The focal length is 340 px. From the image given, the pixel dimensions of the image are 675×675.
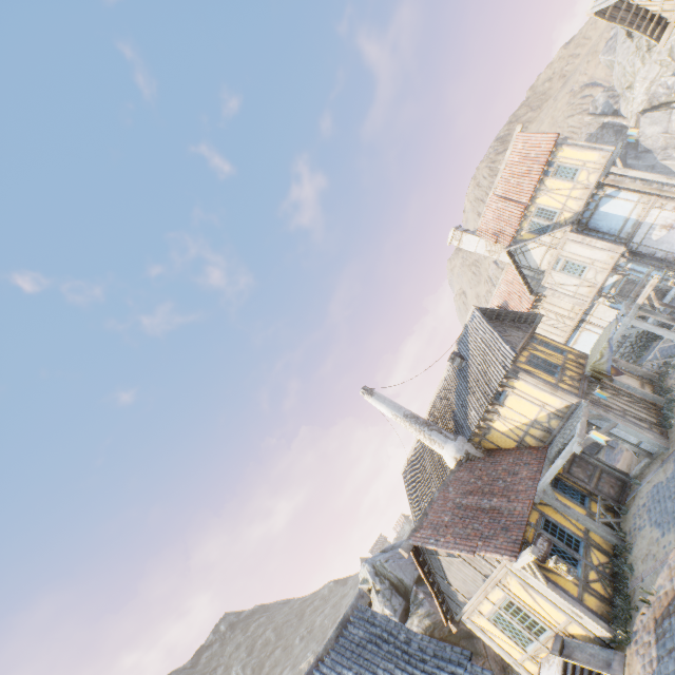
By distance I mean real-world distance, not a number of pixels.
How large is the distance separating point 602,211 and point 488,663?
24.4m

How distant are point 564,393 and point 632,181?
4811cm

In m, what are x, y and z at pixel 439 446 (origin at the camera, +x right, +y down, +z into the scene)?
(5.23, 5.60, 17.33)

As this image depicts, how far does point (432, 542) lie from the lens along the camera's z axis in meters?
12.1

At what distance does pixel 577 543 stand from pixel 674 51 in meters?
56.6

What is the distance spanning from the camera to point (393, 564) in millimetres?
18438

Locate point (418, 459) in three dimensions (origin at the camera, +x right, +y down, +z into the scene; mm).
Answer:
(5338, 8059, 22328)

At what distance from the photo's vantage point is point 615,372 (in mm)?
16281

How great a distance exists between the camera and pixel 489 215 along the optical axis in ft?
82.3

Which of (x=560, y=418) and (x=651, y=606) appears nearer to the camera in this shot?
(x=651, y=606)

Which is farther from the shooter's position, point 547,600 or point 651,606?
point 547,600

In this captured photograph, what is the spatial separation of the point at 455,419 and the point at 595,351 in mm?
7302

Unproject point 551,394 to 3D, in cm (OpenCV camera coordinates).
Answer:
(910, 245, 1438)

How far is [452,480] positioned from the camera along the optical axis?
15.4m

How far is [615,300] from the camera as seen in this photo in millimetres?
19500

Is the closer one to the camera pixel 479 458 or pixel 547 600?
pixel 547 600

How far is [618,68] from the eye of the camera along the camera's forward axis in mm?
45562

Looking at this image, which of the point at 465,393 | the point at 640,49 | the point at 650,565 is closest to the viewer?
the point at 650,565

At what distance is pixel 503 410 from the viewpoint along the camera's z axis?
15883mm

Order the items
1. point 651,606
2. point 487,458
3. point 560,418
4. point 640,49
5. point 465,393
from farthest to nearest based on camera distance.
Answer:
point 640,49 → point 465,393 → point 487,458 → point 560,418 → point 651,606

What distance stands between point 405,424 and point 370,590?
31.0ft

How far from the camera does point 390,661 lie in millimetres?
8055

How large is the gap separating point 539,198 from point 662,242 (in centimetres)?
699
